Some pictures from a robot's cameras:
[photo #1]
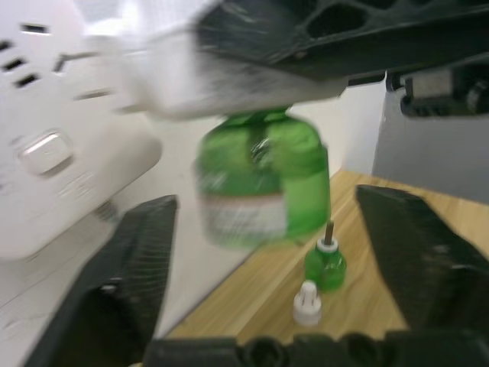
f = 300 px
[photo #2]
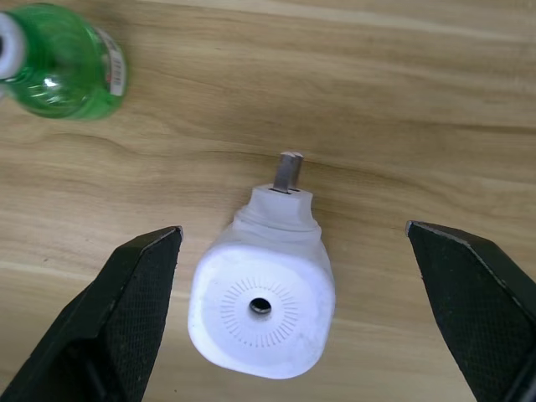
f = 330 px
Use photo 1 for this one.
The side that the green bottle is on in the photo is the right.
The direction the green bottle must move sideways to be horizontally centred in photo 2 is right.
